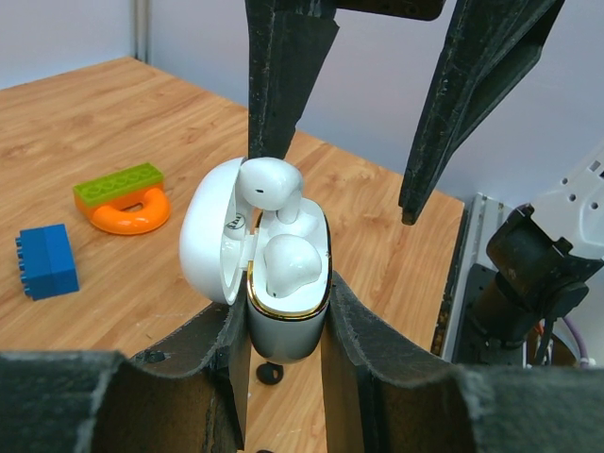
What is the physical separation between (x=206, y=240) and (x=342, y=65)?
0.663 meters

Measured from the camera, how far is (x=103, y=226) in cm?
43.6

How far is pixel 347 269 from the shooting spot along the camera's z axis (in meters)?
0.491

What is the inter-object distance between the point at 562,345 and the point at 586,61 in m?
0.386

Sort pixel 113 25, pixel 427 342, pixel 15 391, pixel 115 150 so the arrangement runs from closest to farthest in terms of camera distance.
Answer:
pixel 15 391
pixel 427 342
pixel 115 150
pixel 113 25

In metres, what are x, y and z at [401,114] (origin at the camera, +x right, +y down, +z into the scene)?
(0.169, -0.190, 0.698)

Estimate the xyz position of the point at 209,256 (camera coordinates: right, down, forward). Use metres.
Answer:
(-0.022, 0.007, 0.096)

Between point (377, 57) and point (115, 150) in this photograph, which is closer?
point (115, 150)

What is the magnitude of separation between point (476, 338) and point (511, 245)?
0.115 metres

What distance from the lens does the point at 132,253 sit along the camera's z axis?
0.429 m

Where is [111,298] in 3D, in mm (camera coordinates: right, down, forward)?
(-181, 69, 381)

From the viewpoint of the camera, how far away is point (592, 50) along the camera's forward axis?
55.7cm

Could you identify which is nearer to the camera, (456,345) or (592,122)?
(456,345)

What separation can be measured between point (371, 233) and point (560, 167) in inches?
13.37

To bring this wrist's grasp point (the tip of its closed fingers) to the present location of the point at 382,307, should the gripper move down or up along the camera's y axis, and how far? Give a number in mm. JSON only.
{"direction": "down", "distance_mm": 71}

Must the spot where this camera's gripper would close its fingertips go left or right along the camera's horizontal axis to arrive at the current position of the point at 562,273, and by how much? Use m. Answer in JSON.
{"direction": "right", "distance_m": 0.239}

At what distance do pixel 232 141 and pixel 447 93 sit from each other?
58.1 cm

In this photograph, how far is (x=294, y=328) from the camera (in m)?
0.093

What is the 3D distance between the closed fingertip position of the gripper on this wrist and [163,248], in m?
0.330

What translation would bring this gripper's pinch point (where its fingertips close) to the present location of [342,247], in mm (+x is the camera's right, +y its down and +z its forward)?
(55, 8, 371)

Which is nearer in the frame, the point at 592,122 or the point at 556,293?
the point at 556,293

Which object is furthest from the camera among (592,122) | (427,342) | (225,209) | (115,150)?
(592,122)

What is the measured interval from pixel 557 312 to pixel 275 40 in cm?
39.7

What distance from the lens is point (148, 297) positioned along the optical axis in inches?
15.45

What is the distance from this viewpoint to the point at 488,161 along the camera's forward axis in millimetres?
685

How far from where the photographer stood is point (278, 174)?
112 millimetres

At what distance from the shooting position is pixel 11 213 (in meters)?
0.429
